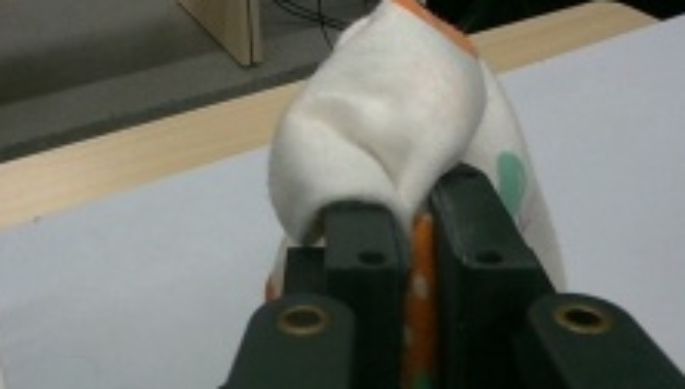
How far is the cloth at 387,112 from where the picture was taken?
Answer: about 0.105 m
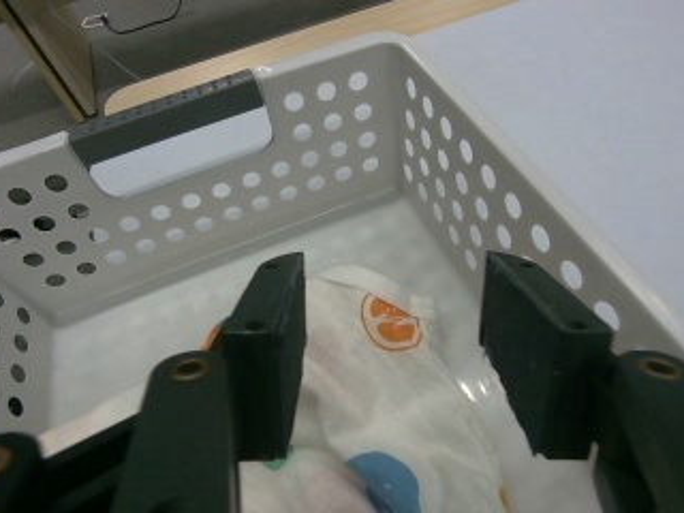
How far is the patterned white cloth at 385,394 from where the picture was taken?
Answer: about 0.174 m
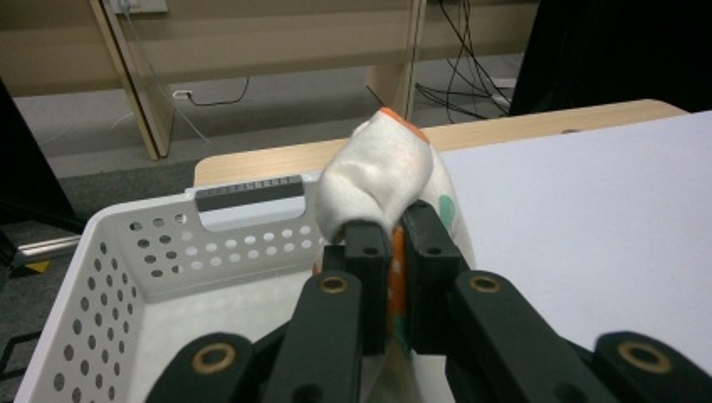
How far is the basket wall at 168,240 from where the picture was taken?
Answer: about 0.271 m
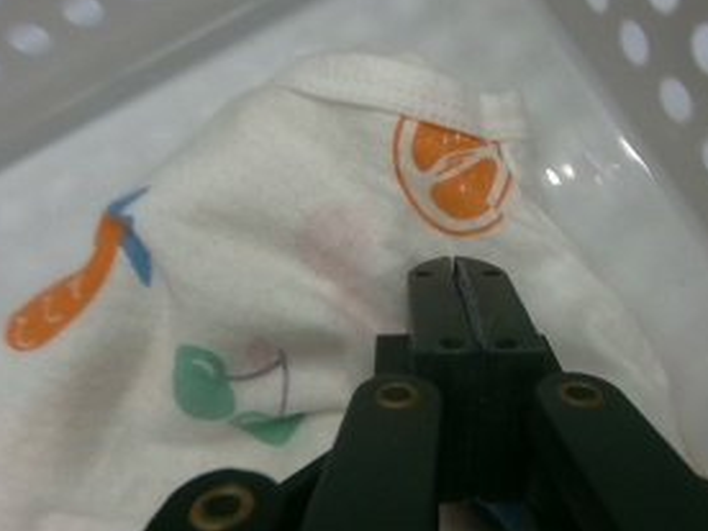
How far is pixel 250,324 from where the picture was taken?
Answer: about 0.102 m
